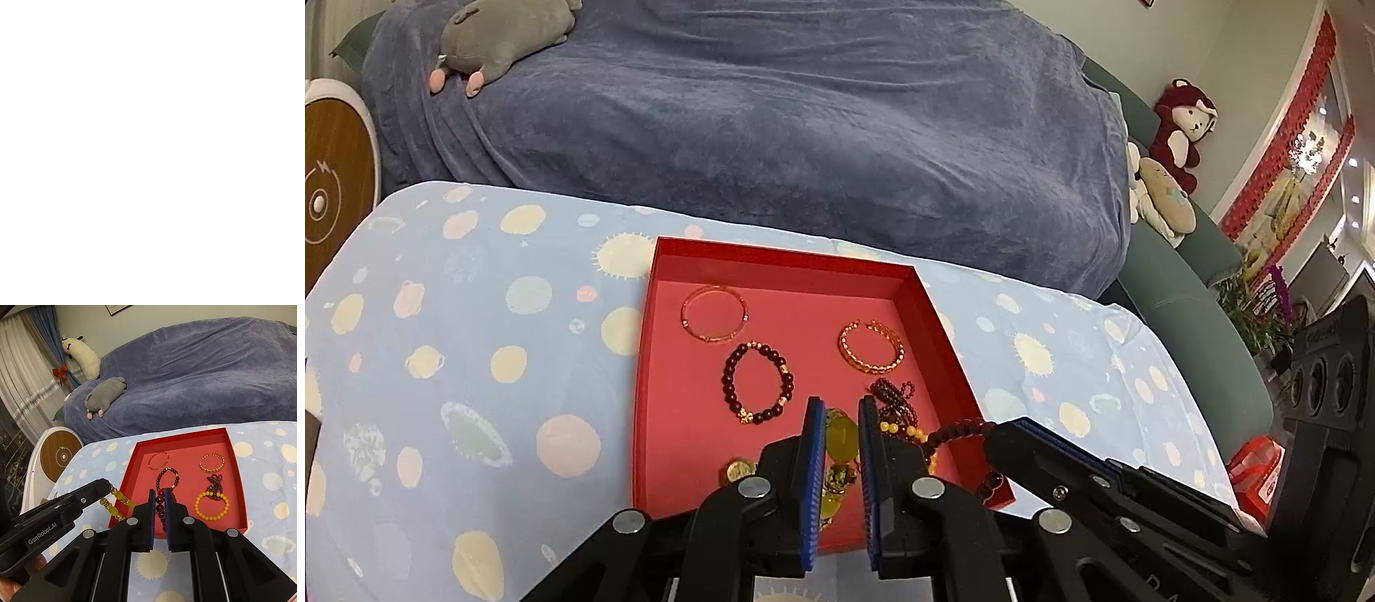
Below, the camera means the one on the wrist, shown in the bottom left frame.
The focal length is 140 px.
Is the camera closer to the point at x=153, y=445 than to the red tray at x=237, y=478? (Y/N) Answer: N.
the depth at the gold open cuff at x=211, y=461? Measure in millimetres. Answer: 305 millimetres or so.
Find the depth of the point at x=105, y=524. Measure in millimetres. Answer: Approximately 298 millimetres.
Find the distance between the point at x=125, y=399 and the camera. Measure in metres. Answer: Looks like 1.060 metres.
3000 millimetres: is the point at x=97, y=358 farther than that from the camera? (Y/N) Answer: N.
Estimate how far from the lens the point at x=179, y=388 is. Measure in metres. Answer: 0.819 metres or so.
